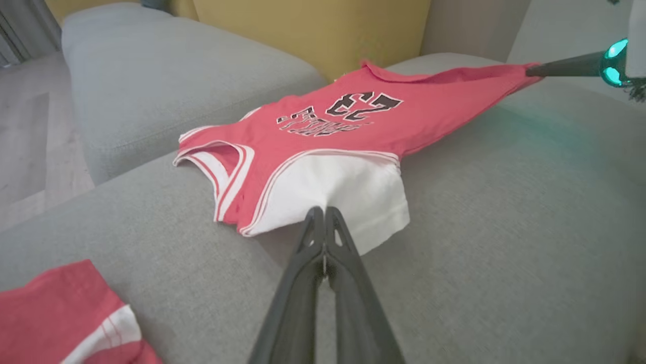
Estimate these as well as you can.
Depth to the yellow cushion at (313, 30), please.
roughly 0.650m
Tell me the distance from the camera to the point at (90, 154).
roughly 0.438m
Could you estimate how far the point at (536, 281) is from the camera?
roughly 0.197m
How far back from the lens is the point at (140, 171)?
roughly 0.313m
